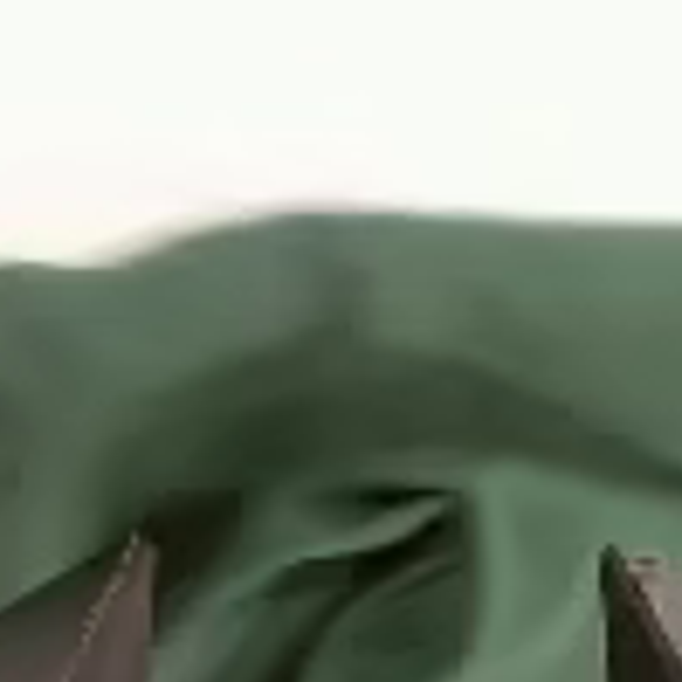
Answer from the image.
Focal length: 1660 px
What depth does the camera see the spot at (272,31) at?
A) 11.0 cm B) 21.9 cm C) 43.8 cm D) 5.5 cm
B
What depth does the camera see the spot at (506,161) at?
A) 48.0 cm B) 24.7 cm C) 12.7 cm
B
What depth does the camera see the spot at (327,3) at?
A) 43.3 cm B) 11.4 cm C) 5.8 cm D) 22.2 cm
D
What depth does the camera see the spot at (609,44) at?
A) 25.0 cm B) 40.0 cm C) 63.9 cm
A
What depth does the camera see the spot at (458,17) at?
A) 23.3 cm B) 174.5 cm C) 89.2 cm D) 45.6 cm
A
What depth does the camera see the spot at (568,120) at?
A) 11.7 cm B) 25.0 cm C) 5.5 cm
B
